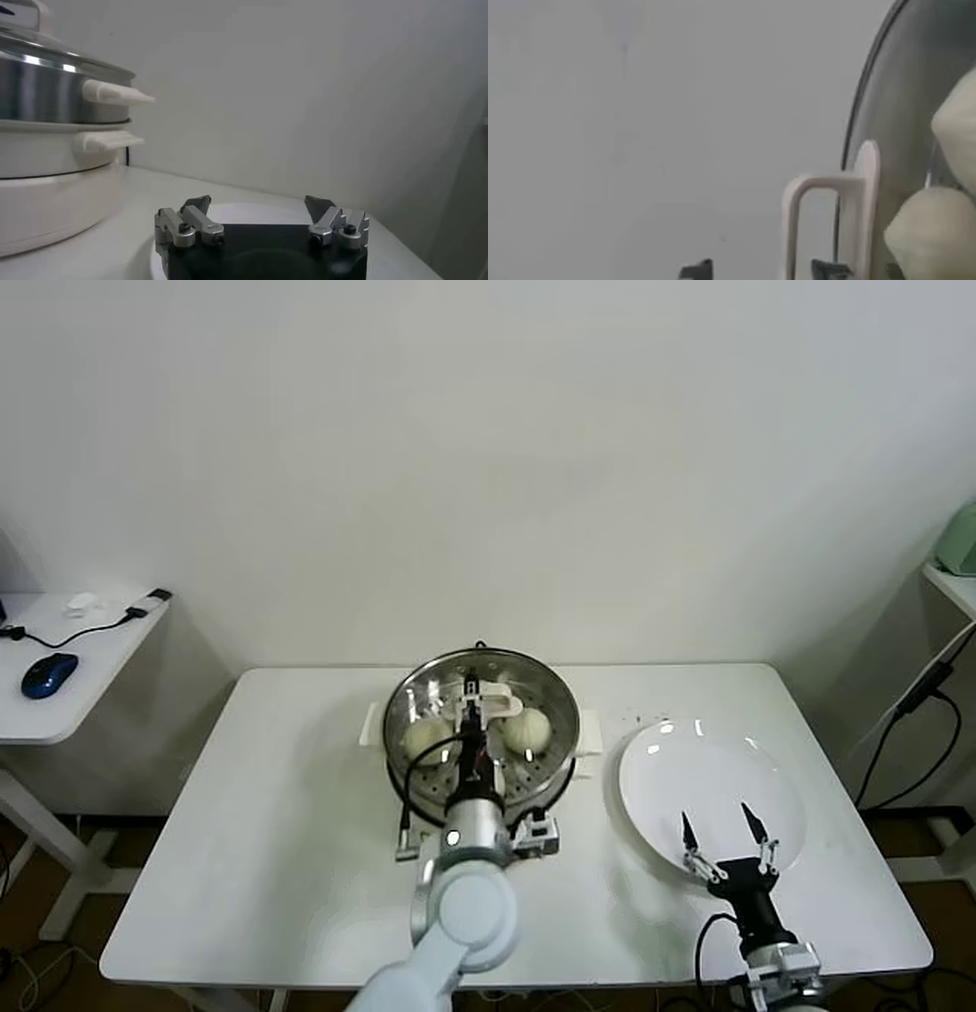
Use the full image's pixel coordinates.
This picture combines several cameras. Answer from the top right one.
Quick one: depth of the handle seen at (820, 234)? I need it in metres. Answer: 0.516 metres.
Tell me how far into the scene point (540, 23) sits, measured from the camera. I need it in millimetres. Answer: 502 millimetres.
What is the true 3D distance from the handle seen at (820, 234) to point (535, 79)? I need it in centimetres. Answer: 38.8 centimetres.
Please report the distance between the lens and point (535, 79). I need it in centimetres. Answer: 50.6 centimetres.
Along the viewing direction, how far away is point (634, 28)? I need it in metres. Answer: 0.501 metres.
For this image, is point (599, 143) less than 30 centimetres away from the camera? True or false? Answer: False.
